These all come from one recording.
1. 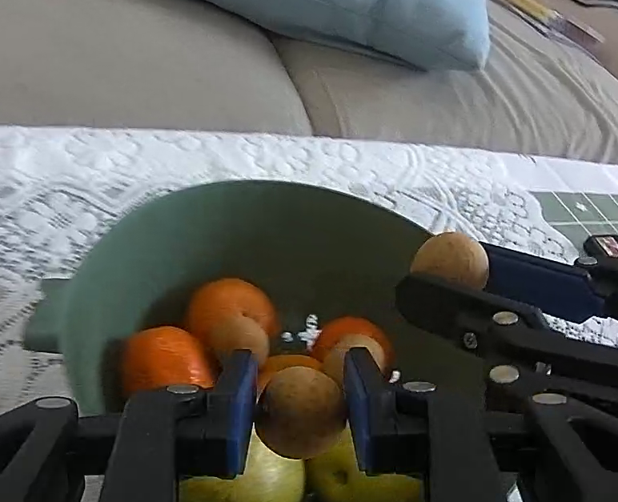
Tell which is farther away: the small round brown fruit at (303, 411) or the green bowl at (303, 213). the green bowl
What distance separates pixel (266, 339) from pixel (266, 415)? 126 millimetres
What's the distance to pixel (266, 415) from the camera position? 140 millimetres
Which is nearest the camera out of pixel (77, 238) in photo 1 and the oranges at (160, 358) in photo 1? the oranges at (160, 358) in photo 1
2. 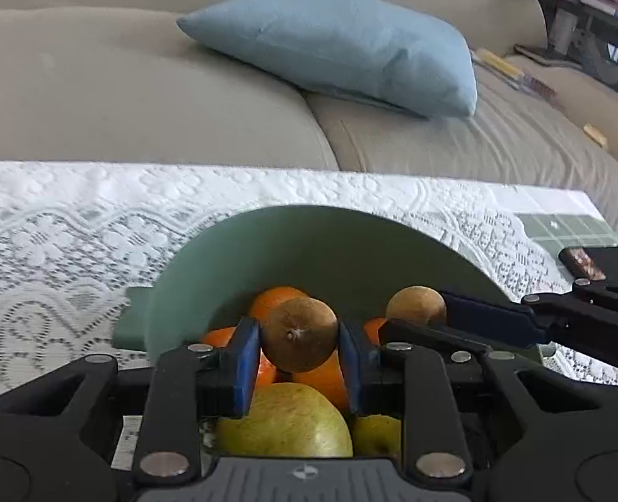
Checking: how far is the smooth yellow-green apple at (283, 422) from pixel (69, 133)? 401 millimetres
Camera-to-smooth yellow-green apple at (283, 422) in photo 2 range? 186 millimetres
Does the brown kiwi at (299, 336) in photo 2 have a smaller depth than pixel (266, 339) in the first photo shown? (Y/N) Y
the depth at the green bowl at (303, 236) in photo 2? 285 millimetres
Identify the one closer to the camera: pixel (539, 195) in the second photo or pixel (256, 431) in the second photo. pixel (256, 431) in the second photo
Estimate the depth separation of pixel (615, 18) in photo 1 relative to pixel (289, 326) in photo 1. 812 millimetres
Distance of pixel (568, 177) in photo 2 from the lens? 706 millimetres
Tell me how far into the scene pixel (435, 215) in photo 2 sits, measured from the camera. 474 millimetres
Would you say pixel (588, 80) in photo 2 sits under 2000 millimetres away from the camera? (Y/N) Y
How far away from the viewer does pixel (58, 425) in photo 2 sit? 66 millimetres
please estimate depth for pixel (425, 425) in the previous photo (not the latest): 104 millimetres
